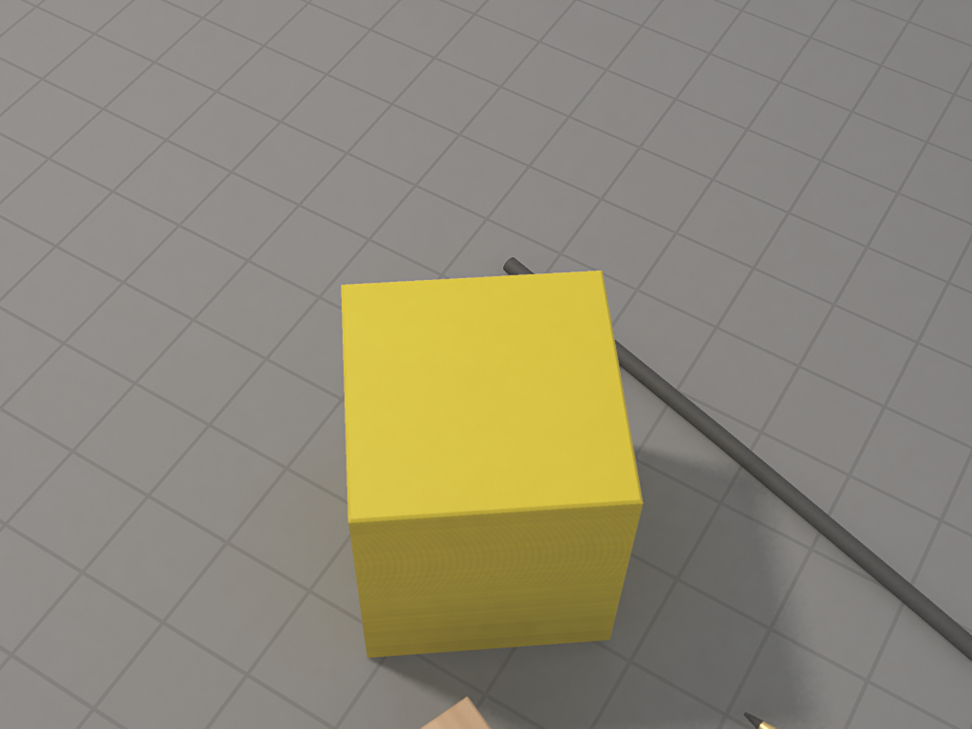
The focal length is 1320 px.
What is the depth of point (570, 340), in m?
0.27
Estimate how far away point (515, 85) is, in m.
0.41
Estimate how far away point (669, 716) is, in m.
0.29
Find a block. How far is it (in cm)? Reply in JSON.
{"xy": [486, 461], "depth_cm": 25.5}
